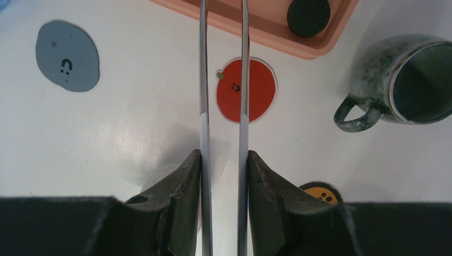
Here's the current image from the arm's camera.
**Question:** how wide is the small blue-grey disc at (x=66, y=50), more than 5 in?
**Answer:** no

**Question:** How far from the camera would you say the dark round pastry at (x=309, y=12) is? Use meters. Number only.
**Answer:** 0.252

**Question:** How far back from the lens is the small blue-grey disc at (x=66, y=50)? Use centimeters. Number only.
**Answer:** 29.6

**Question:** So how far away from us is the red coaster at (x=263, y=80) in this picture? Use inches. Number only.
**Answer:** 11.9

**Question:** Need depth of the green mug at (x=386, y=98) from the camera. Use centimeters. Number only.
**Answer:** 22.5

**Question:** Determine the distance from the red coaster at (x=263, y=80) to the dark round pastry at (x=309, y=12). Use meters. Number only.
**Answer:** 0.094

